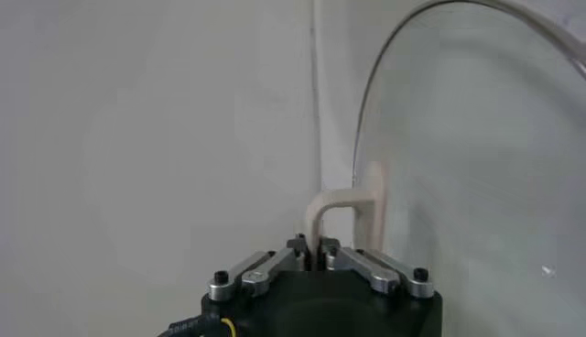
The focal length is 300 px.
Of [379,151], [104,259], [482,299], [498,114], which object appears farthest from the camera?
[104,259]

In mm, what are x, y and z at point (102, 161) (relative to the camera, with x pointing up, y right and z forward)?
(16, -326, 501)

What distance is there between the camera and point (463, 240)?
179 mm

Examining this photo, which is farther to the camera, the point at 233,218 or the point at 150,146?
the point at 233,218

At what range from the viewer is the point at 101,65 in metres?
0.460

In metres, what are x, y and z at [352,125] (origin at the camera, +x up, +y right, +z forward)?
(0.055, 0.066, 0.357)

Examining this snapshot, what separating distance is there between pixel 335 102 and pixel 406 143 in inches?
7.69

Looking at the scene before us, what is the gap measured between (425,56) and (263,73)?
34.9 centimetres

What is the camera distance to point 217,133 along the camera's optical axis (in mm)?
519

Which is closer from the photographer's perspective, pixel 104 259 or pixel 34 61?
pixel 34 61

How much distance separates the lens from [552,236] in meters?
0.124

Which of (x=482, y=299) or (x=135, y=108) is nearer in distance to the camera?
(x=482, y=299)

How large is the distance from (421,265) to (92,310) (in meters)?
0.635

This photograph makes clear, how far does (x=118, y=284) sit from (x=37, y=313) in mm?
156

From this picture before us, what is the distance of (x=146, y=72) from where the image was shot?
473mm

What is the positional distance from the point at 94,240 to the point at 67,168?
137 millimetres

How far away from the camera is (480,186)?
6.33 inches

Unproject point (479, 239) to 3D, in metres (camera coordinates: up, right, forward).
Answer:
(-0.038, 0.102, 0.166)

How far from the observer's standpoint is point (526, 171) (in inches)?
5.21

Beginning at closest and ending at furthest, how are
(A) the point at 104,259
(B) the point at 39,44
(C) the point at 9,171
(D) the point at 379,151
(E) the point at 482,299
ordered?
(E) the point at 482,299
(D) the point at 379,151
(B) the point at 39,44
(C) the point at 9,171
(A) the point at 104,259

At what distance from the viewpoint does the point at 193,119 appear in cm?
50.5

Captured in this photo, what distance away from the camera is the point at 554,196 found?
12.1cm

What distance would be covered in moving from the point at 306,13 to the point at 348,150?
10.20 inches
